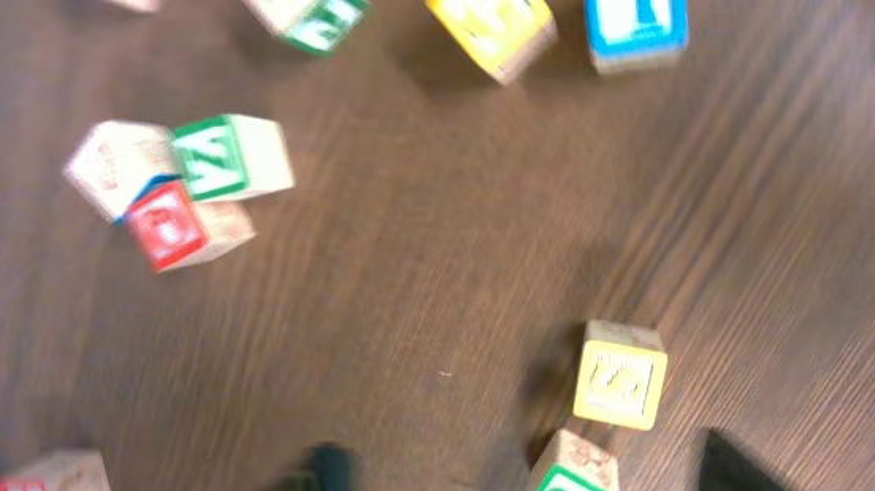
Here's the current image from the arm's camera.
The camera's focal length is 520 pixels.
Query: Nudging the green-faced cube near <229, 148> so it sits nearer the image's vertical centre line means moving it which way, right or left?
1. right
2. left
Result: 1. right
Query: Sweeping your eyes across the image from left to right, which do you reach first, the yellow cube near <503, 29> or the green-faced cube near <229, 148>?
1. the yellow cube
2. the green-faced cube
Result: 2. the green-faced cube
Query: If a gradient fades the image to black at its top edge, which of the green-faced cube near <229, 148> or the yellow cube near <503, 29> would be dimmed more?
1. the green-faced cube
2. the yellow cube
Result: 2. the yellow cube
